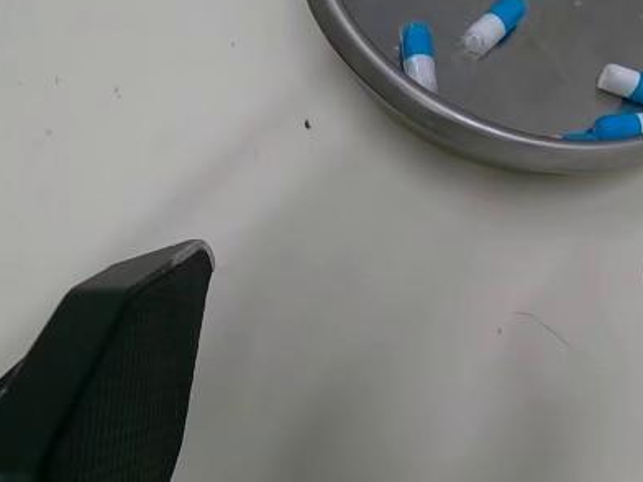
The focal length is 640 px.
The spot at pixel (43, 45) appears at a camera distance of 16.7 centimeters.
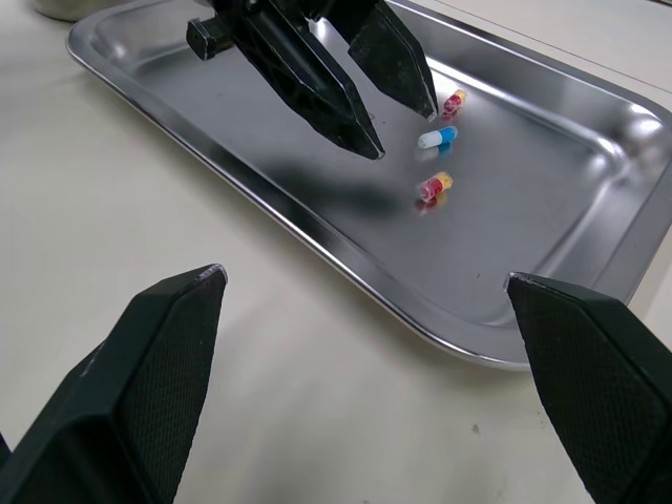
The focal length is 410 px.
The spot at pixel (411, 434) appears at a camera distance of 12.8 centimeters.
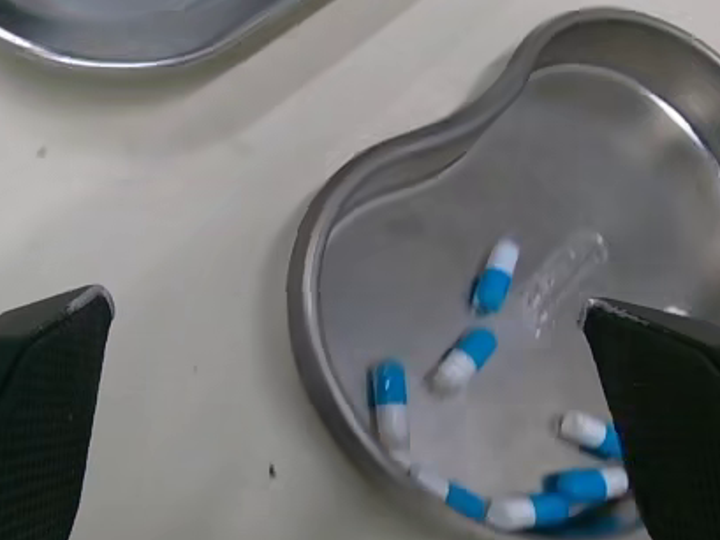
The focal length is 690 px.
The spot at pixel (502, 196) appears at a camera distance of 20.5 centimeters.
